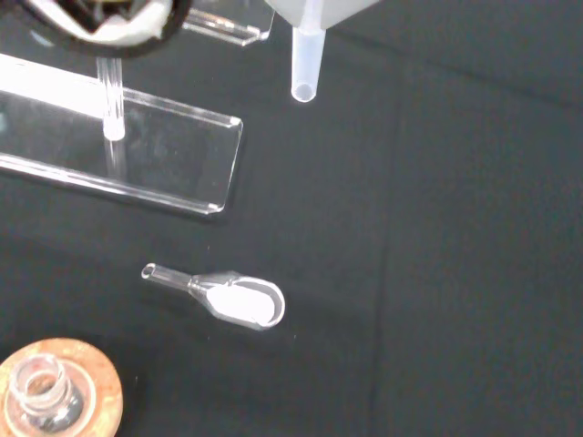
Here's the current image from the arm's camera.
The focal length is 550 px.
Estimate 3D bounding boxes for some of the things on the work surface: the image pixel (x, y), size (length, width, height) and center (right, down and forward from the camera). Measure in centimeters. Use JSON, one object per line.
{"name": "clear glass scoop", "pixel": [257, 304], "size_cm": [10.7, 3.1, 2.5], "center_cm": [-5.7, 5.6, 41.2]}

